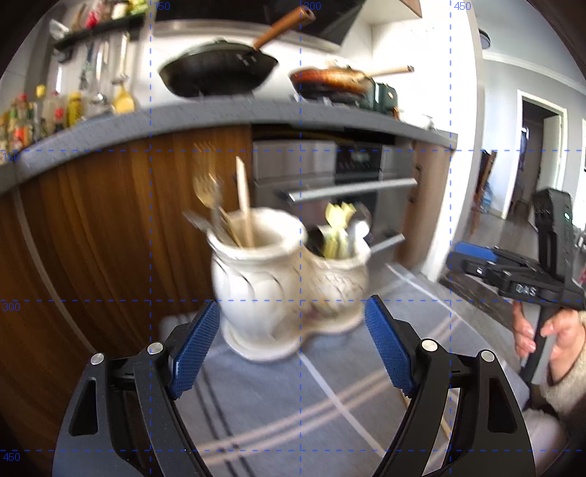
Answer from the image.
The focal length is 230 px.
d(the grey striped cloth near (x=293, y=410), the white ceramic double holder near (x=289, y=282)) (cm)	14
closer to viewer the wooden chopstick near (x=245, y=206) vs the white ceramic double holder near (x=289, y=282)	white ceramic double holder
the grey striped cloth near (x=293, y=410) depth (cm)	19
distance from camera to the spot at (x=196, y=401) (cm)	18
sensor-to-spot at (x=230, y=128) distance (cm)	34
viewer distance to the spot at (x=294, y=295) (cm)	19
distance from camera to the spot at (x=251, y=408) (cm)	18
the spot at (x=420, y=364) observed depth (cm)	7
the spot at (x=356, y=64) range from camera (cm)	98
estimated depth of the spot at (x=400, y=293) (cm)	34
